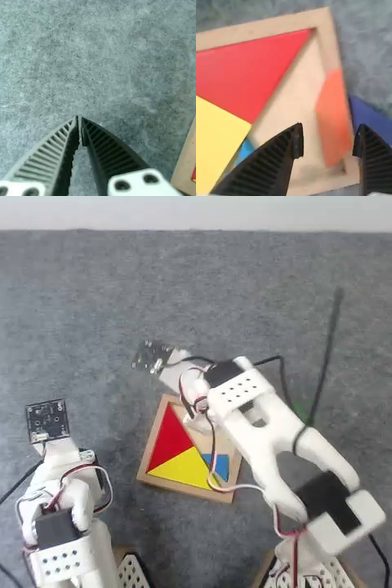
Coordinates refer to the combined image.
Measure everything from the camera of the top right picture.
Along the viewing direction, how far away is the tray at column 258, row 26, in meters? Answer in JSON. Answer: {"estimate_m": 0.132}
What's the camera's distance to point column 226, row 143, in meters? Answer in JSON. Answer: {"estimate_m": 0.154}
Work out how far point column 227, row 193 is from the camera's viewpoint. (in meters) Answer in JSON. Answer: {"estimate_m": 0.081}
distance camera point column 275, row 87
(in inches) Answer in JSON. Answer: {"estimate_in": 5.7}
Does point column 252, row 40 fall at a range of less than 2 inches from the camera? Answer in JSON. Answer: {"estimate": false}
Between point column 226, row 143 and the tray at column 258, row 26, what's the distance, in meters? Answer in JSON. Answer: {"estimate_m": 0.080}
